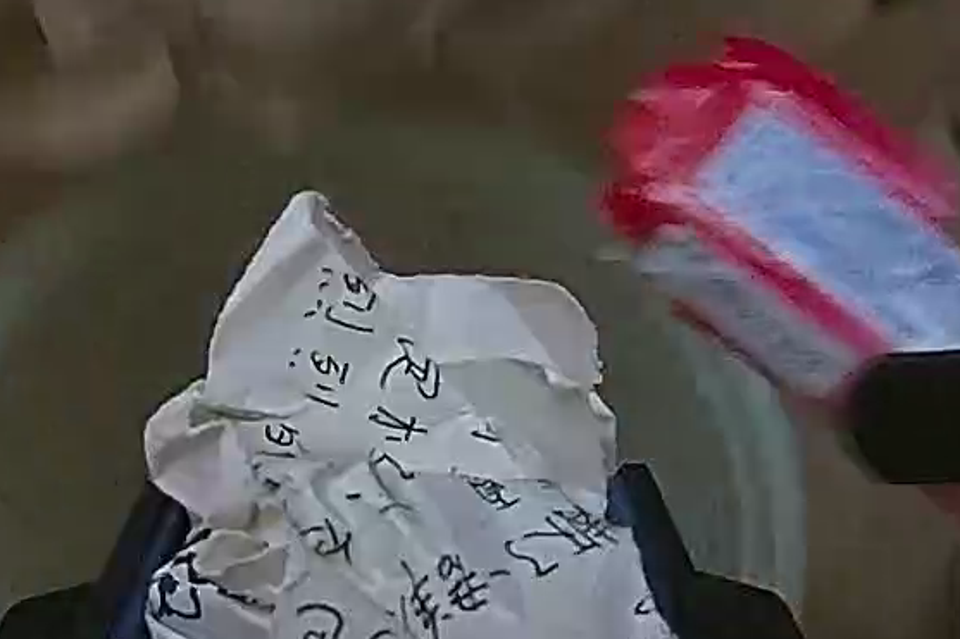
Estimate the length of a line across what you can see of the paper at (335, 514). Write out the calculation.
Real size ~ 4.2 cm
Opposite edges: (178, 555), (614, 444)
Apparent size = sqrt((614 - 178)**2 + (555 - 444)**2) = 450 px
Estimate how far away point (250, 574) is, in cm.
8.9
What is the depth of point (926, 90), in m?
0.443
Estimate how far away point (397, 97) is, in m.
0.322
